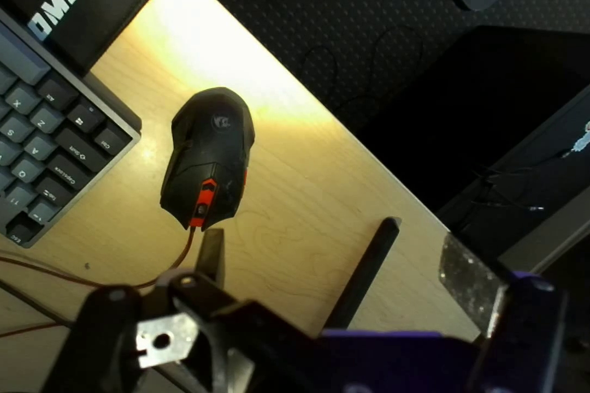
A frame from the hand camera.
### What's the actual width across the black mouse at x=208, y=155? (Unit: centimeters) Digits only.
6.2

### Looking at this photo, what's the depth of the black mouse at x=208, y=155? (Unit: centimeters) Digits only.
31.0

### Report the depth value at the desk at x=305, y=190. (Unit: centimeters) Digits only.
38.8

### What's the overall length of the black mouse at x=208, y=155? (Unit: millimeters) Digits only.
118

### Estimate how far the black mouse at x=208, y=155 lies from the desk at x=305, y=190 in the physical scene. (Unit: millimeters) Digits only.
117

